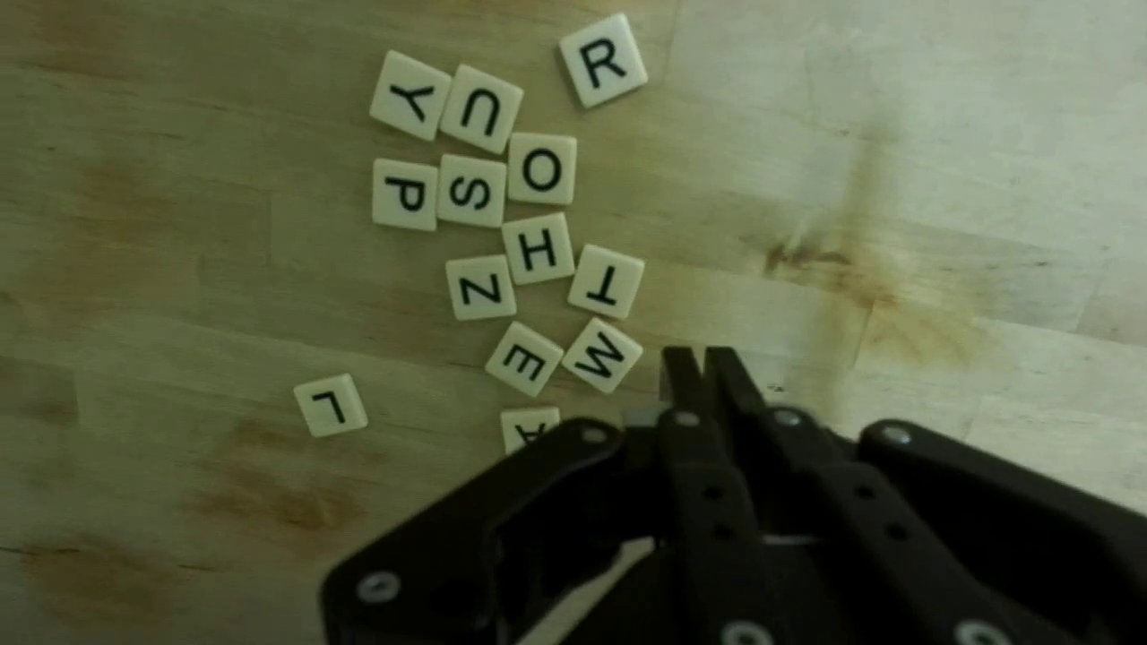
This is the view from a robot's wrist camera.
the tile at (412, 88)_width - 2 cm
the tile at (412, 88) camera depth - 18 cm
